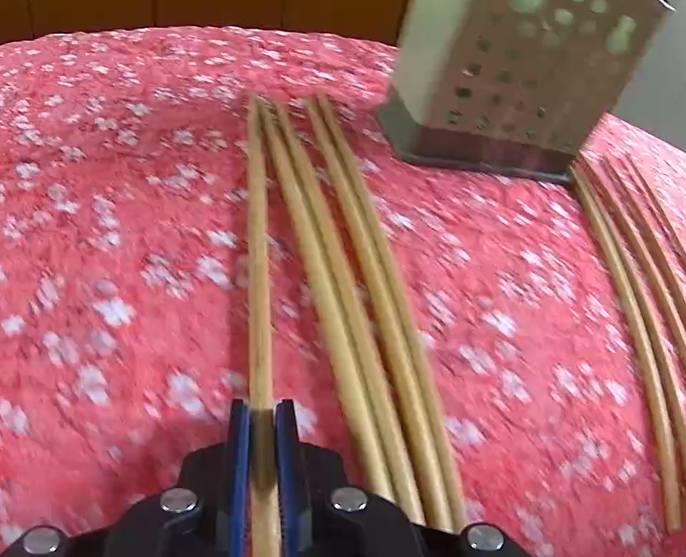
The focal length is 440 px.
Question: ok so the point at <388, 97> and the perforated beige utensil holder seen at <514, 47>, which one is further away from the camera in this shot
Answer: point at <388, 97>

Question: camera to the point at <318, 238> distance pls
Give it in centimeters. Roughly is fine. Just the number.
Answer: 18

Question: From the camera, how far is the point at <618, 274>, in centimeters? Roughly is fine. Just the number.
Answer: 22

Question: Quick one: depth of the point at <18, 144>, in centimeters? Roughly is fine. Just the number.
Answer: 18

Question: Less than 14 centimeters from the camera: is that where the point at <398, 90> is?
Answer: no

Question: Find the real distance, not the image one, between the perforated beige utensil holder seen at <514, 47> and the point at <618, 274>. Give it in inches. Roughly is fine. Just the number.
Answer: 5

